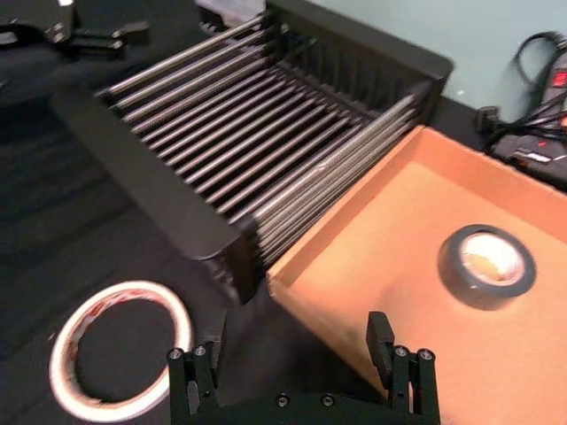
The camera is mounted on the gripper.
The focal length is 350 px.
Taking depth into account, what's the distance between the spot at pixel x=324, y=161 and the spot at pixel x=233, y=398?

0.168 metres

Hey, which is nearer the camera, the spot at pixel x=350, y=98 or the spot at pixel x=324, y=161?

The spot at pixel x=324, y=161

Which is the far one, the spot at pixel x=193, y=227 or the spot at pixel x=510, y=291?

The spot at pixel x=510, y=291

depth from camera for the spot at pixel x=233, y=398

0.224 metres

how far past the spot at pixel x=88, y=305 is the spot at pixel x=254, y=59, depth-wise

0.149 metres

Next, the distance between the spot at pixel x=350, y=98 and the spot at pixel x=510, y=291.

0.237 metres

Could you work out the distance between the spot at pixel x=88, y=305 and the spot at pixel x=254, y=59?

0.308 metres

